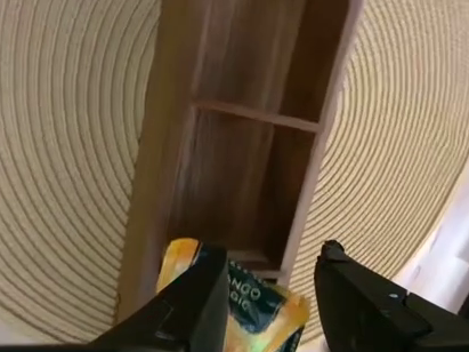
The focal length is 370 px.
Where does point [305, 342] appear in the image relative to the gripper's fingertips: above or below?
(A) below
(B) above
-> A
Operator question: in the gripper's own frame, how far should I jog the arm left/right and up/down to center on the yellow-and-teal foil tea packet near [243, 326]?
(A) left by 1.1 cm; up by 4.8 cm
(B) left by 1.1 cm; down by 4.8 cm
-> B
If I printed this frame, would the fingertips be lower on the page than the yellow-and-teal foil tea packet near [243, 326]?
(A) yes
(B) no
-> B
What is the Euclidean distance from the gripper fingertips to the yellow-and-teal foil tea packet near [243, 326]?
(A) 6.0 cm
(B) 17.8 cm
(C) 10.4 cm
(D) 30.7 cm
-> A
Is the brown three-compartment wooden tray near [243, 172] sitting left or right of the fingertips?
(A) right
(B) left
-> B
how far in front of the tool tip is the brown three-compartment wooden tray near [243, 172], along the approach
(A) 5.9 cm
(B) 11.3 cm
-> B
